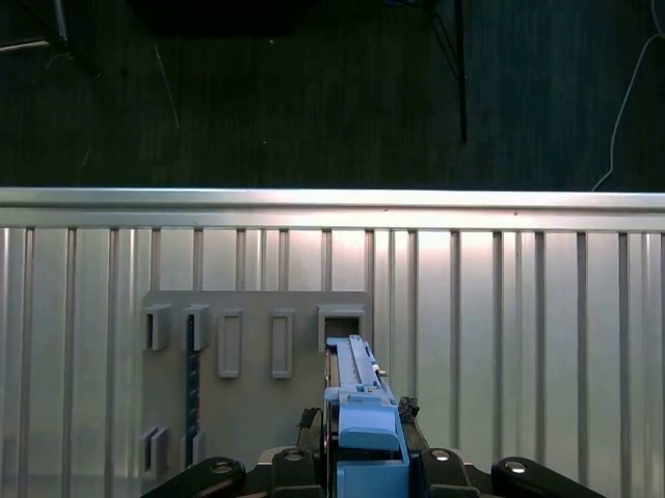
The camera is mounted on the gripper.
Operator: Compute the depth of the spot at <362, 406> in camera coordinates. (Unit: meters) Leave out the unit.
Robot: 0.132
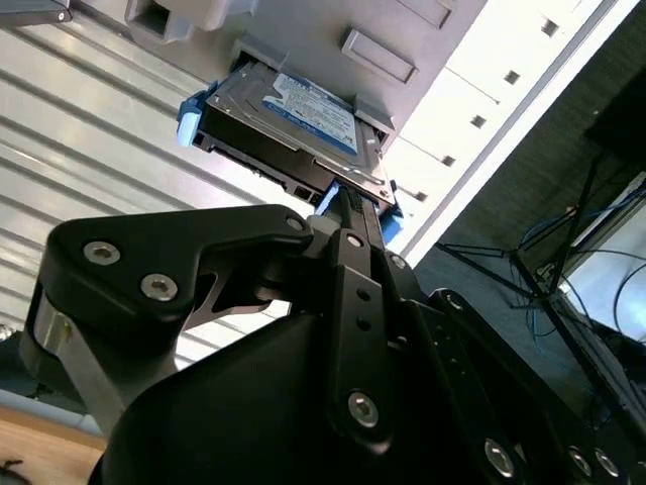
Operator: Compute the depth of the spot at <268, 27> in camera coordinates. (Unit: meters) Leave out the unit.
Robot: 0.289
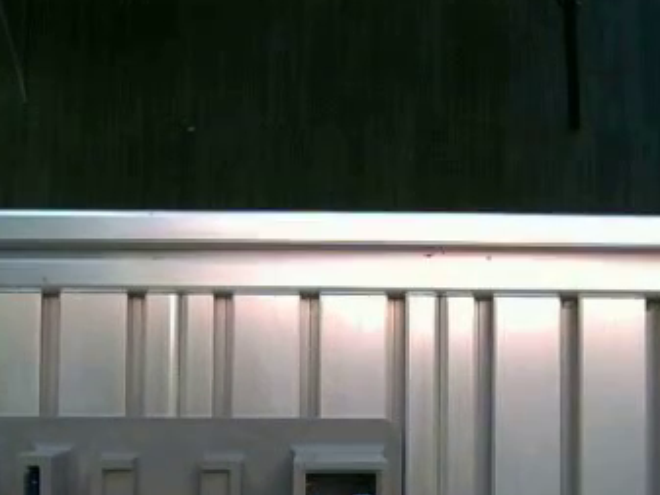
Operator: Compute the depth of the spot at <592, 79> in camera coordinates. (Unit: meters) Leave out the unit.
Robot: 1.241
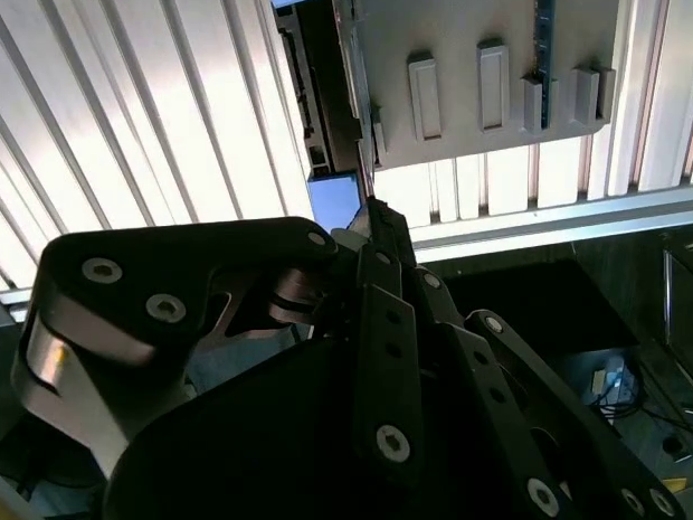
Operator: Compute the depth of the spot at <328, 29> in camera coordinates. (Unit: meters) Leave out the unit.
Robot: 0.157
